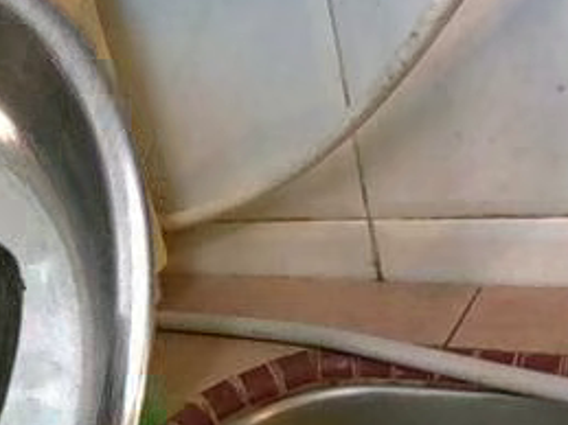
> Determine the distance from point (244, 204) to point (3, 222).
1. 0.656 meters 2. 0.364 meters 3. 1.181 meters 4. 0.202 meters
2
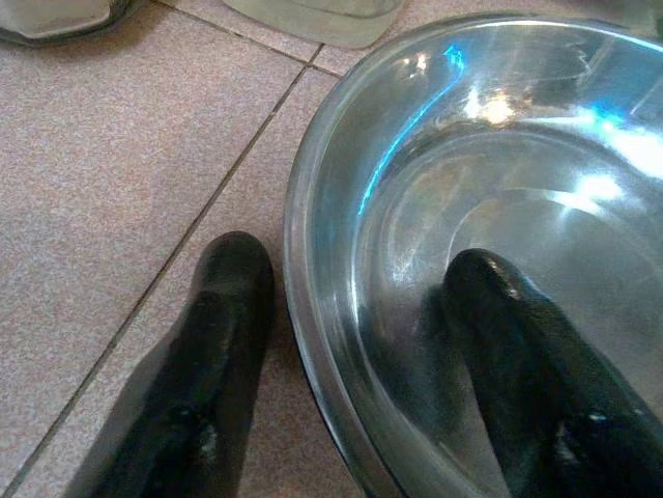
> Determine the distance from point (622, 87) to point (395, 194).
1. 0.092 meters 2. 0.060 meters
1
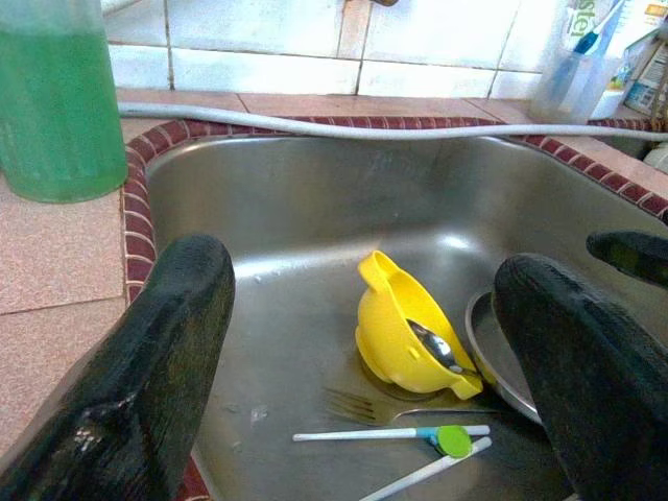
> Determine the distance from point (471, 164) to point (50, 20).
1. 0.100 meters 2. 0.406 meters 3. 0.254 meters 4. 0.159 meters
2
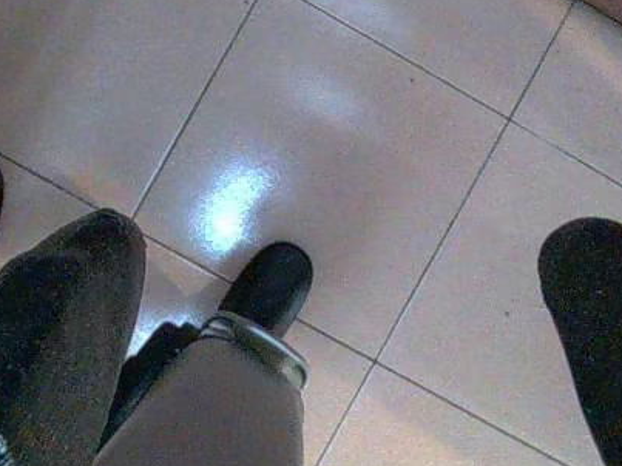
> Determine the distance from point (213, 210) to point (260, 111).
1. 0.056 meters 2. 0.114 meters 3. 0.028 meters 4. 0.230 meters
2
